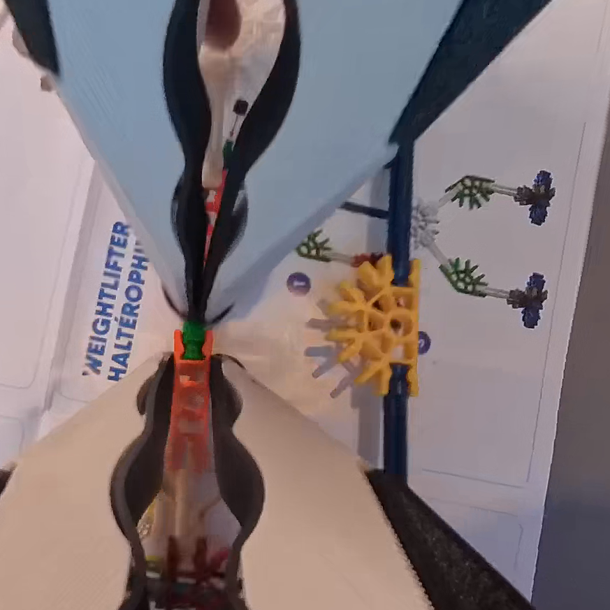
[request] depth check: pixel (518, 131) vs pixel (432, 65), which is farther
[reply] Pixel (518, 131).
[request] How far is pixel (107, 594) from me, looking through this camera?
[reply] Around 64 mm.
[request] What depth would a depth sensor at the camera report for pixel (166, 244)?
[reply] Around 119 mm.
